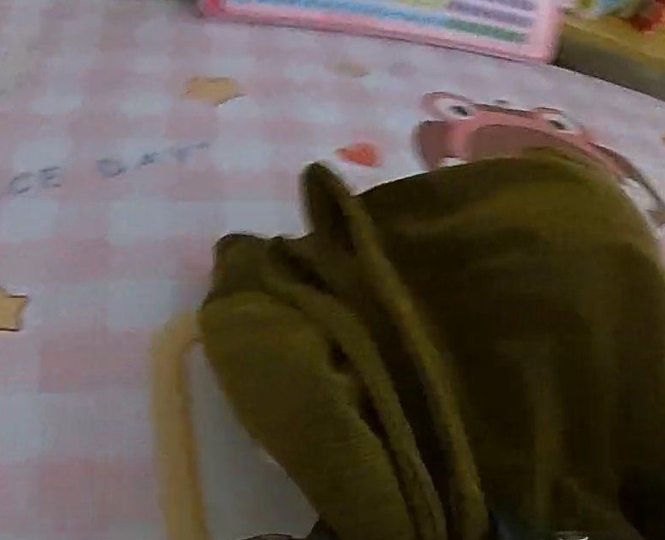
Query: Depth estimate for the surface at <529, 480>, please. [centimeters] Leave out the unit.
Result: 13.7
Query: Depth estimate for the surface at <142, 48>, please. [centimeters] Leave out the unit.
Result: 40.1
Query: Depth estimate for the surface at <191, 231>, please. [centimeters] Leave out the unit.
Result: 28.4
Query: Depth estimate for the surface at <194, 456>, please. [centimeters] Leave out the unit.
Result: 20.5
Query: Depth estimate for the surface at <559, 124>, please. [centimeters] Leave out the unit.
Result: 46.7
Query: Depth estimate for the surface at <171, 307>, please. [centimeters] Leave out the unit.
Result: 24.9
